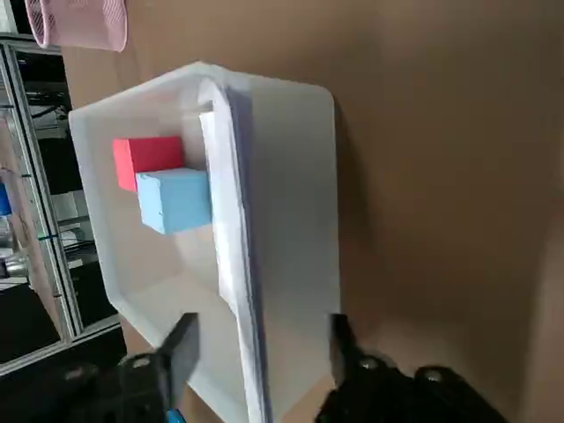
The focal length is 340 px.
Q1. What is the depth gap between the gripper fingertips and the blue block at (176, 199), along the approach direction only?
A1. 20.7 centimetres

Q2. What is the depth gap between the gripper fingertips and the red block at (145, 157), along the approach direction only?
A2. 24.4 centimetres

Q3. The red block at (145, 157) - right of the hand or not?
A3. No

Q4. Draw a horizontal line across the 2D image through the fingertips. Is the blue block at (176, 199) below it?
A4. No

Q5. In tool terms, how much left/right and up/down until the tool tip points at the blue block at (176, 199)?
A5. 10.7 centimetres to the left and 4.2 centimetres up

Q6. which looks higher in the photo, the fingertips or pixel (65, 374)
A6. The fingertips

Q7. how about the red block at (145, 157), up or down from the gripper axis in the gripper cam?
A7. Up

